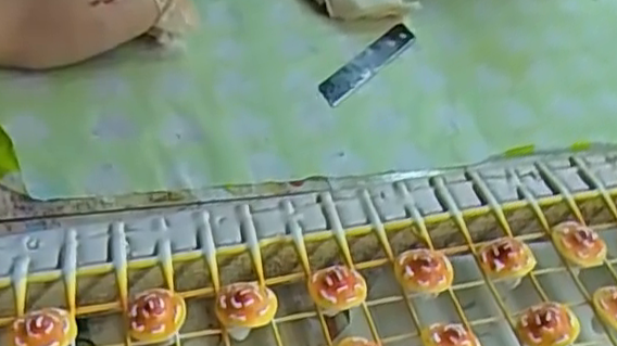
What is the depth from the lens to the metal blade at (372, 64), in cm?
42.6
